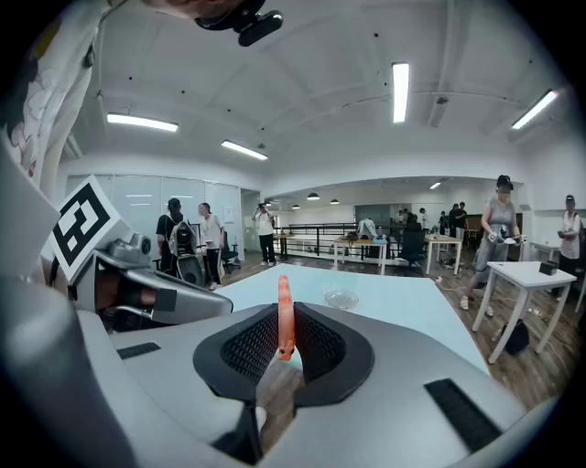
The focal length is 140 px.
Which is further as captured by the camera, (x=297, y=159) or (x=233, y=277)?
(x=297, y=159)

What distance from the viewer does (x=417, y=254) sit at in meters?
2.096

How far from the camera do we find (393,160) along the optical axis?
2518 millimetres

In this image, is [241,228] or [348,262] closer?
[348,262]

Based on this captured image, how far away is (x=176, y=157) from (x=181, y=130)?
2.116 ft

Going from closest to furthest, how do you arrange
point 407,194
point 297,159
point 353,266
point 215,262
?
point 215,262, point 353,266, point 297,159, point 407,194

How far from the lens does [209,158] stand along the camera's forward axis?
9.637 ft

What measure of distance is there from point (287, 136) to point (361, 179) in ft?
7.276

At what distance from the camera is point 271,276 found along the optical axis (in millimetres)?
951

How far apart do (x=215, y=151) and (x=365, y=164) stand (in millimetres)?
3767

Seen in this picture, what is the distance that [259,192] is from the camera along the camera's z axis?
14.349 feet

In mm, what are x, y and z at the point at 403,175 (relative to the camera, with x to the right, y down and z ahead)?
(2456, -1305, 2454)

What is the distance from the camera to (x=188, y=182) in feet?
8.496

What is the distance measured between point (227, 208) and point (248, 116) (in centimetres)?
229.5

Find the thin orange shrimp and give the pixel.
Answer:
(286, 314)

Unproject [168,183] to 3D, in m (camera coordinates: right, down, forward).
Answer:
(-2.610, -1.071, 2.259)

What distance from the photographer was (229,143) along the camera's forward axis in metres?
2.231

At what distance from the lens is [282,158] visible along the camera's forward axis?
155.16 inches
